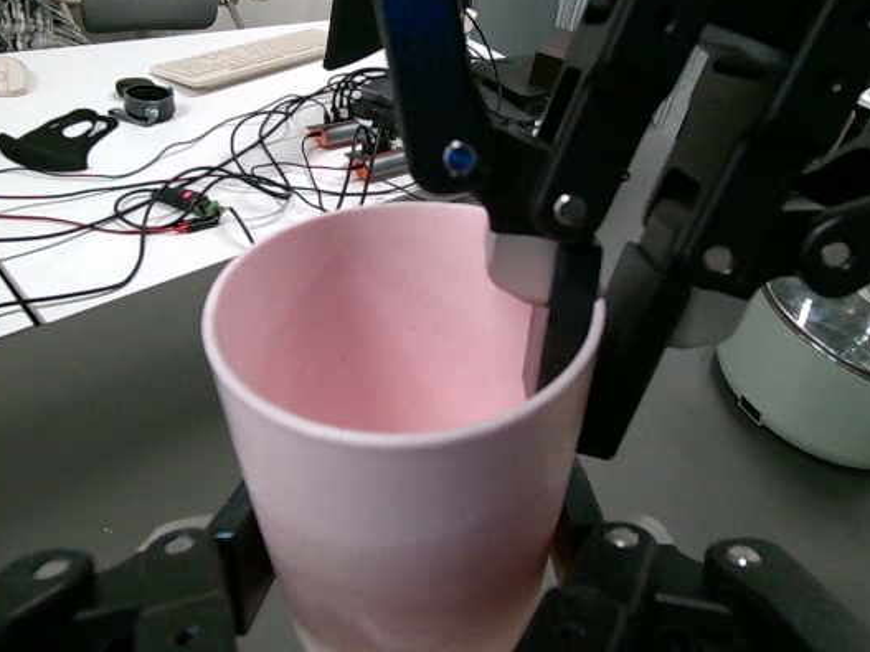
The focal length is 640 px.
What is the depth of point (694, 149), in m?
0.116
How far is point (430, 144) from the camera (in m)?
0.104
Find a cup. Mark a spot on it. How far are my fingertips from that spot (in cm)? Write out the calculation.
Where the fingertips would meet: at (420, 504), depth: about 16.4 cm
Cup: at (408, 438), depth: about 8.0 cm
Ahead = object depth - fingertip depth = 8.0 - 16.4 = -8.4 cm
Right of the fingertips: about 0.4 cm
Down from the fingertips: about -4.0 cm
Total distance = sqrt(ahead^2 + right^2 + down^2) = sqrt((-8.4)^2 + 0.4^2 + (-4.0)^2) = 9.3 cm
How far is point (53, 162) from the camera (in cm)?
85.7
